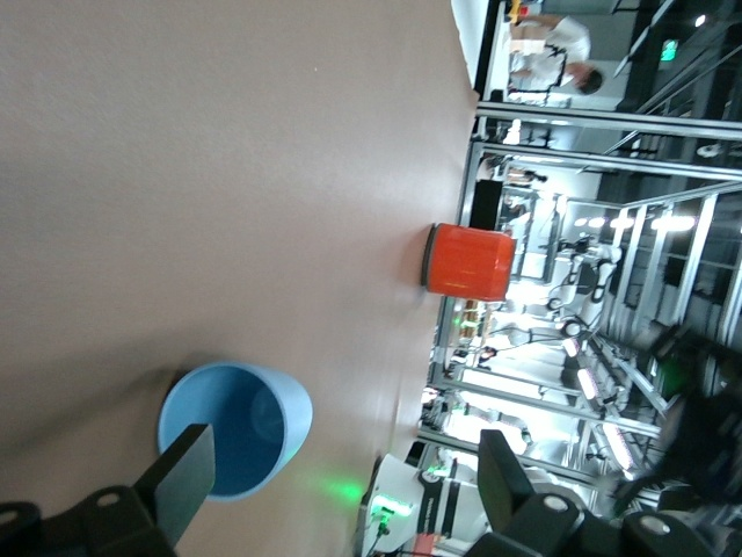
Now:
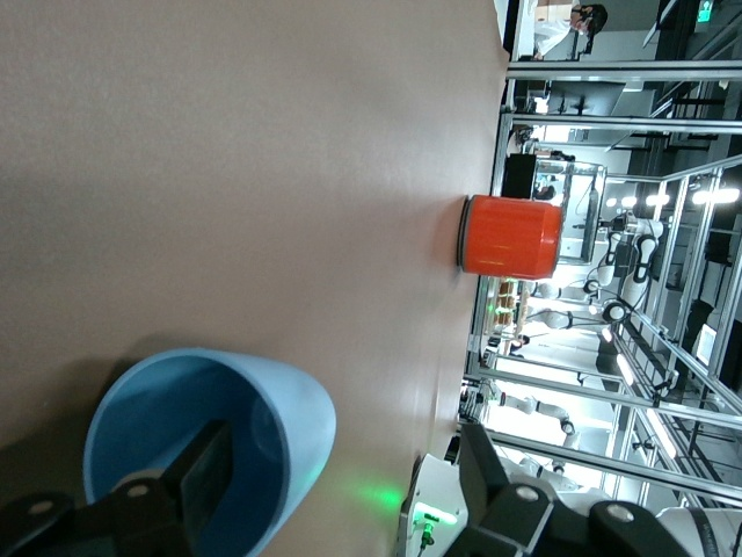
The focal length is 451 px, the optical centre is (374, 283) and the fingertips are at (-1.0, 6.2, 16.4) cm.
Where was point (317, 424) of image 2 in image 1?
[301, 414]
